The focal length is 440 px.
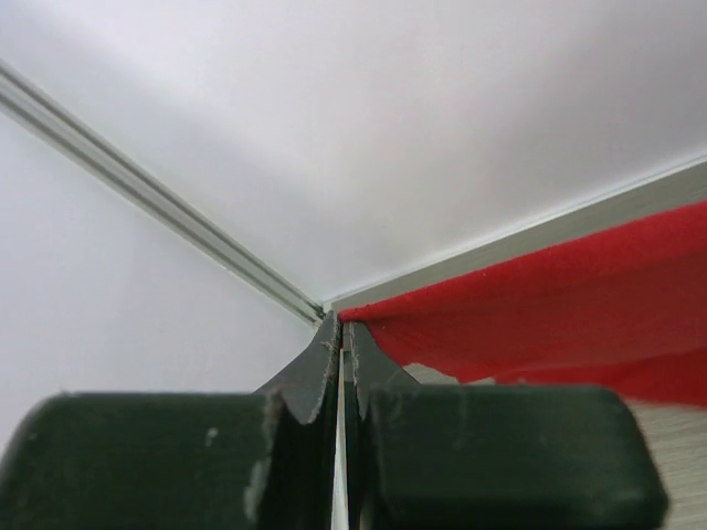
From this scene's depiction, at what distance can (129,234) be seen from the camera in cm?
47.3

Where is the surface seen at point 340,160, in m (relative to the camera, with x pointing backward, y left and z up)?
(-0.528, 0.017, 0.130)

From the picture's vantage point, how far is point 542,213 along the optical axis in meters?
0.647

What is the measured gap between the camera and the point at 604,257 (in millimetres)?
158

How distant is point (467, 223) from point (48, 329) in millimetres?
531

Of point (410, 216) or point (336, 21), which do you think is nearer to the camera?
point (336, 21)

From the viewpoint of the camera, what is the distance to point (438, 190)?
1.931 ft

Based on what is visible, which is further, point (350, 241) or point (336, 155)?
point (350, 241)

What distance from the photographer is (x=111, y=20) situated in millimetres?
374

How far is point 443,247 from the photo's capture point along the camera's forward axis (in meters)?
0.694

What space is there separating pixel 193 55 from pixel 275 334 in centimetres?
39.7

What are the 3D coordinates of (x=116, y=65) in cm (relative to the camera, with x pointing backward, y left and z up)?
(-40.4, 22.4, 19.0)

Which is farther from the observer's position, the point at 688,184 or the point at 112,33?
the point at 688,184

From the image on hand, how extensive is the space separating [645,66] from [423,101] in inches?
9.73

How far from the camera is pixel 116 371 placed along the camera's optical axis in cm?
40.5

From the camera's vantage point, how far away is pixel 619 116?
1.709 ft

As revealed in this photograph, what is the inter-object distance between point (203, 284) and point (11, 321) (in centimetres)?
23.1
